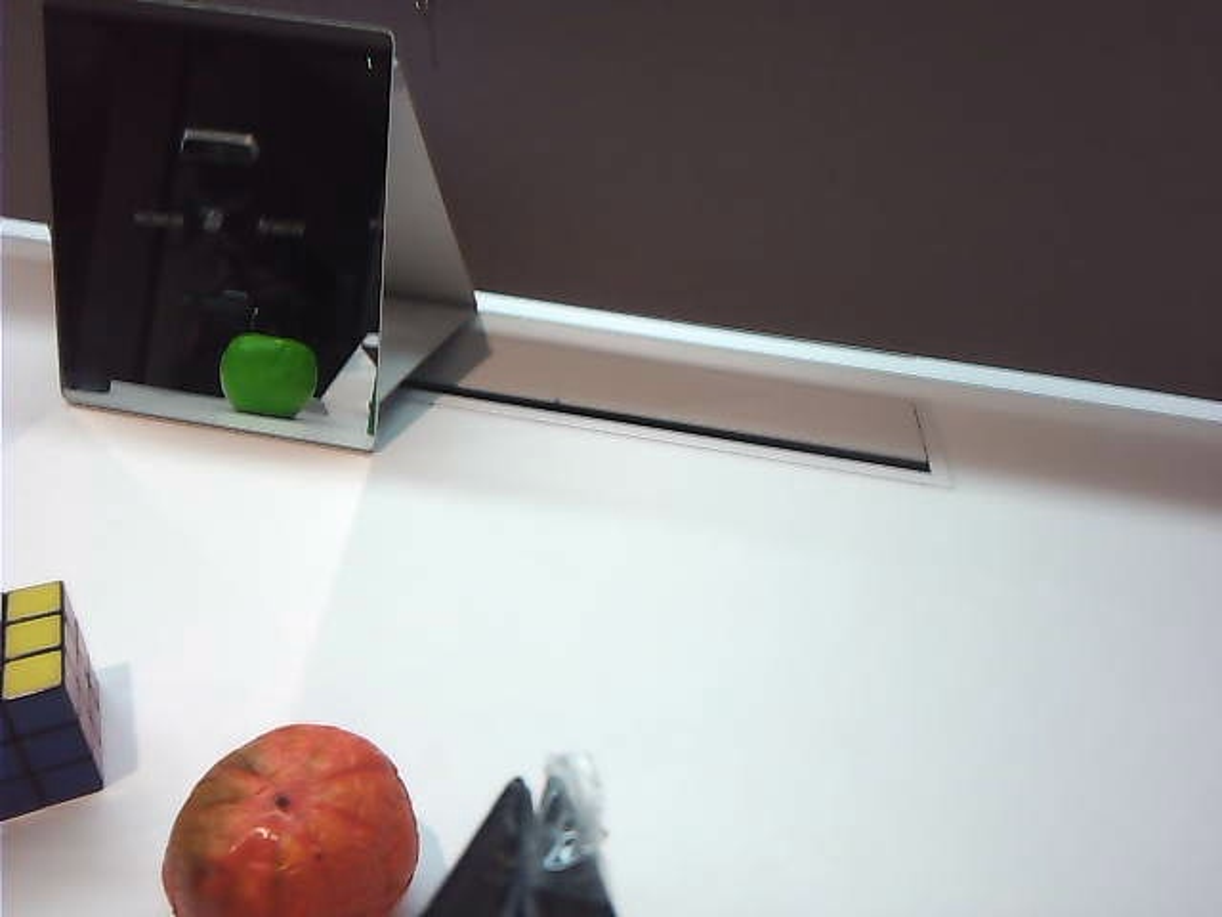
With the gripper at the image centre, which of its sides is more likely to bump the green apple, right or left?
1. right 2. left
2
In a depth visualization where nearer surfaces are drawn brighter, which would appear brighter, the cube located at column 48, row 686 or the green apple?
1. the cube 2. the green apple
1
